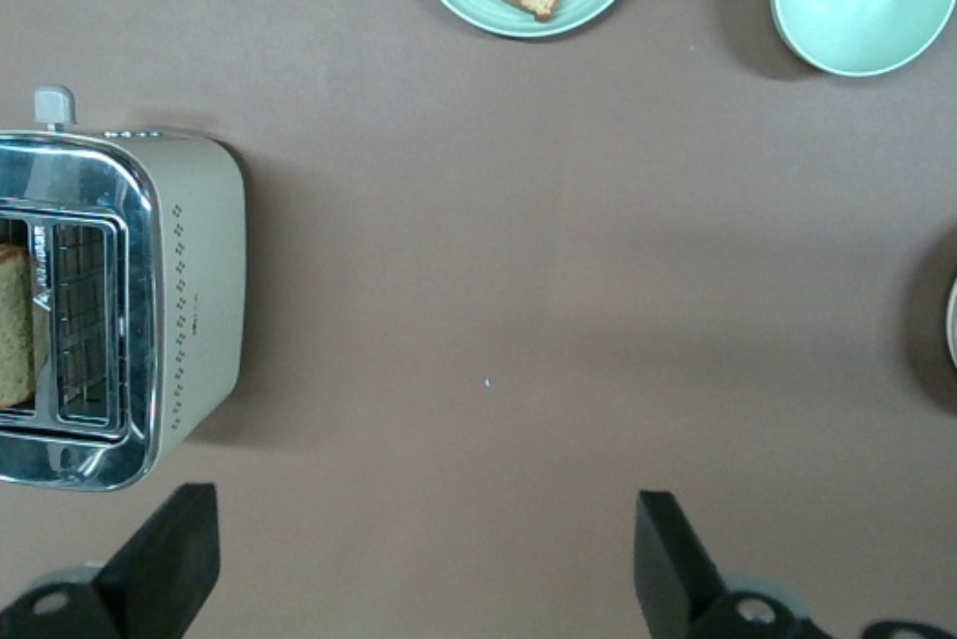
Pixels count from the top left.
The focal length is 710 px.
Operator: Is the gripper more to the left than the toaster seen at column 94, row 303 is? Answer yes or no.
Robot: No.
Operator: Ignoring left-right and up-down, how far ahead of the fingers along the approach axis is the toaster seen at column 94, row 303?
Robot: The toaster seen at column 94, row 303 is 13.1in ahead.
